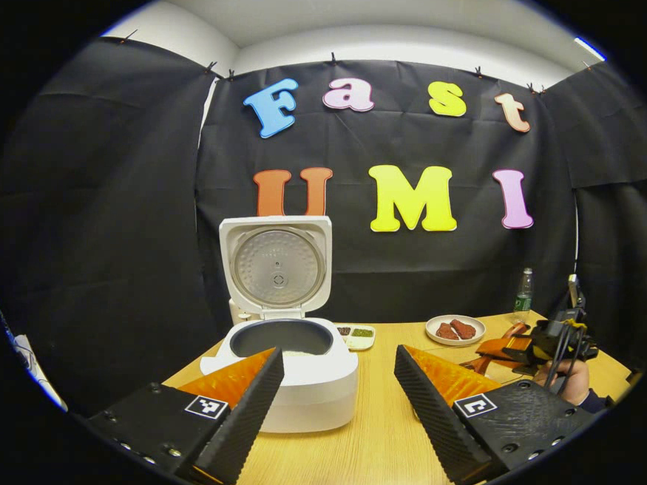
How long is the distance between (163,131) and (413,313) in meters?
1.355

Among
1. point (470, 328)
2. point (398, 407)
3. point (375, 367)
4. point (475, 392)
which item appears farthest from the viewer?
point (470, 328)

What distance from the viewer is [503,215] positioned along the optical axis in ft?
2.532

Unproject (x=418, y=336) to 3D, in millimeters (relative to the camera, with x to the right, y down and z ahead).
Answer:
(299, 343, 655)

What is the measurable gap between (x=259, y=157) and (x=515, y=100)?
1.337m

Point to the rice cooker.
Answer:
(288, 362)

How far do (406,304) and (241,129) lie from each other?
1127mm

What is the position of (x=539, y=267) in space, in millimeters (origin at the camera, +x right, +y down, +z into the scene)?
(879, 110, 662)

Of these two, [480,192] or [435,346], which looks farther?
[480,192]

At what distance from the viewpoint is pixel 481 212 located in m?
0.801

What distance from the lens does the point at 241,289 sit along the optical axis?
0.508m

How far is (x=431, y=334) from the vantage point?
24.12 inches

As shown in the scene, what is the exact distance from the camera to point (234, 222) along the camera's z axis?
1.513 ft

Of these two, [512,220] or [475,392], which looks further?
[512,220]

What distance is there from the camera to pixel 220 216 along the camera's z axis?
936mm

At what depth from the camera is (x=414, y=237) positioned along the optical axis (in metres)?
0.866

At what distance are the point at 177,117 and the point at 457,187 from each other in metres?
1.261

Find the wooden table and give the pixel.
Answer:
[384,436]

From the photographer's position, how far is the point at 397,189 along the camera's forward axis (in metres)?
0.874
